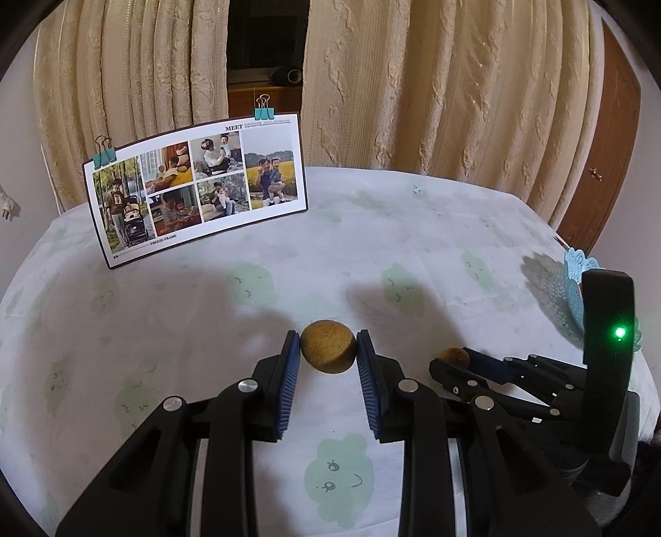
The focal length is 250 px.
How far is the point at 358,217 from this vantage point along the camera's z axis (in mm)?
350

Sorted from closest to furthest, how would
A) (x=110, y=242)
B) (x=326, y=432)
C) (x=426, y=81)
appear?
(x=326, y=432)
(x=110, y=242)
(x=426, y=81)

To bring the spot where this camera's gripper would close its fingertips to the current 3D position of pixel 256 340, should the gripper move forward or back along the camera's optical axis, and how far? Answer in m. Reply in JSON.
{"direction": "forward", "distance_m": 0.069}

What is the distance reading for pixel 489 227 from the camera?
380mm

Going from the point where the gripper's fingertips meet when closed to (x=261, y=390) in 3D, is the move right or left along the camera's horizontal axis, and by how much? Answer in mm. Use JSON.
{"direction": "left", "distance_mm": 22}

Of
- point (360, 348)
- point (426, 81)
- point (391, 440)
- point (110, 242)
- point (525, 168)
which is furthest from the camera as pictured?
point (525, 168)

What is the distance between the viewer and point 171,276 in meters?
0.241

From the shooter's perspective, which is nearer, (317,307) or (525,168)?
(317,307)

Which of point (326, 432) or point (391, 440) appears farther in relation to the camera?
point (326, 432)

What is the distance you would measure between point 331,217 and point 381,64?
41.5 cm

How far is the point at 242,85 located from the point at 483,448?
2.590 feet

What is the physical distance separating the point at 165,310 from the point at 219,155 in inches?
7.45

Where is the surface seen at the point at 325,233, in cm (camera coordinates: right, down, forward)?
(-0.3, -4.9, 31.7)

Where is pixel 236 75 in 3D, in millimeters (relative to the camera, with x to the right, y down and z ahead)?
(-272, -586, 552)

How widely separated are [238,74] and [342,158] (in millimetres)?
424

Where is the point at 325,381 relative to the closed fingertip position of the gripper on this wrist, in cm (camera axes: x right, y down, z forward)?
(-0.2, 4.7, 4.8)

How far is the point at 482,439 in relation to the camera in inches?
1.87

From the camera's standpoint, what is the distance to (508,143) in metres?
0.619

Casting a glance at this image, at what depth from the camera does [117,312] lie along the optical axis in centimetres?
19.5

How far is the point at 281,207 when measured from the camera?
1.093 feet

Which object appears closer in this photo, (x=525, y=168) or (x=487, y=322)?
(x=487, y=322)

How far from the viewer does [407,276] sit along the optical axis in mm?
271

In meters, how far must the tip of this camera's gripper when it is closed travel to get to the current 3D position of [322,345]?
0.020

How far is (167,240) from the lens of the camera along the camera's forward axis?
0.269m

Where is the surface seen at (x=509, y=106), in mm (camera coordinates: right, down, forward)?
(601, -549, 542)

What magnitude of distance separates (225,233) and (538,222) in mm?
649

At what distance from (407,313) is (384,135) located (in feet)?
1.556
